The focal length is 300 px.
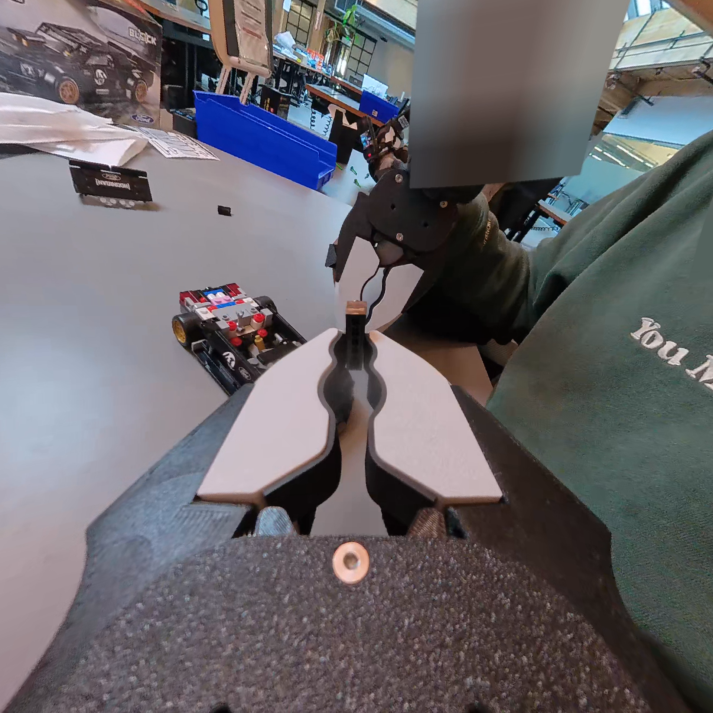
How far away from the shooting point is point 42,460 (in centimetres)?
14.8

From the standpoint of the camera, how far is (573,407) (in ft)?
0.749

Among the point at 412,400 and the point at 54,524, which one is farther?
the point at 54,524

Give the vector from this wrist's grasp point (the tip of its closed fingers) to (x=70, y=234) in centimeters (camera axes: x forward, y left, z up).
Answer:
(12.3, 25.3, 9.9)

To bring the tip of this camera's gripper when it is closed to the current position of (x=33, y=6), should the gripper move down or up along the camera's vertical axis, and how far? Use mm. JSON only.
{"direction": "up", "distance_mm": 394}

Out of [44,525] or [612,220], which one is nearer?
[44,525]

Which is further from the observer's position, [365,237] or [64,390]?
[365,237]

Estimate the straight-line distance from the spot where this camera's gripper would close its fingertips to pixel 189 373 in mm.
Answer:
139

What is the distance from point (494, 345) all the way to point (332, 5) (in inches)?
272.18

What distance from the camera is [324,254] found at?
431 millimetres

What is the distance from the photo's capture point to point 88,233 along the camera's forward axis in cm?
27.6

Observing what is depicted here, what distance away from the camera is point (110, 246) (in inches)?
10.82

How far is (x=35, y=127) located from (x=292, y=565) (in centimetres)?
52.4

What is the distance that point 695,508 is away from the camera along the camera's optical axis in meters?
0.147

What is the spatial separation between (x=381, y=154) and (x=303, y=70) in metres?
5.850

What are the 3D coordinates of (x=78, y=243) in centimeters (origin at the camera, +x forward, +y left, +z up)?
(26.3, 24.4, 10.0)

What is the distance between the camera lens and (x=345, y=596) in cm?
4.5

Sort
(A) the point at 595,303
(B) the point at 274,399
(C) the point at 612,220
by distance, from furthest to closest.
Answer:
(C) the point at 612,220 > (A) the point at 595,303 > (B) the point at 274,399

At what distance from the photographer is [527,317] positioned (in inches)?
13.82

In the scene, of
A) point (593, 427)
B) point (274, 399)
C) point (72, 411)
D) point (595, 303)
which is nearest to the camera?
point (274, 399)

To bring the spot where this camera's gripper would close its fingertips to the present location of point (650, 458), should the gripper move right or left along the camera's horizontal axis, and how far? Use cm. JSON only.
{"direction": "right", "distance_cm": 17.0}

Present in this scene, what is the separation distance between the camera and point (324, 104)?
235.4 cm

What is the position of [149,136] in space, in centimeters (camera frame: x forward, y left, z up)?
(46.8, 32.5, 34.5)

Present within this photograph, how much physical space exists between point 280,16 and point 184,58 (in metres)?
3.453

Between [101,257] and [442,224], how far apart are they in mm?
294

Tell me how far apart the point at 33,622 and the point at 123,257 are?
0.860ft

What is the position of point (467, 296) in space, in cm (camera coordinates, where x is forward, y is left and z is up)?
(34.4, -12.8, 6.9)
